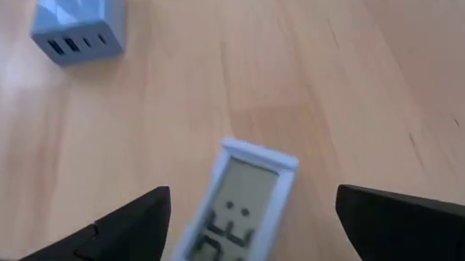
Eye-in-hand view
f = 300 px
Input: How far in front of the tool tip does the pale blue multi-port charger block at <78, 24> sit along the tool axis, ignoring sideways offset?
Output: 81 mm.
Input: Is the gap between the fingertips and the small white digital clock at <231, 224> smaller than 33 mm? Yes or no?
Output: Yes.
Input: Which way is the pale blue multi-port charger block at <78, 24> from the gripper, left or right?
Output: Left.
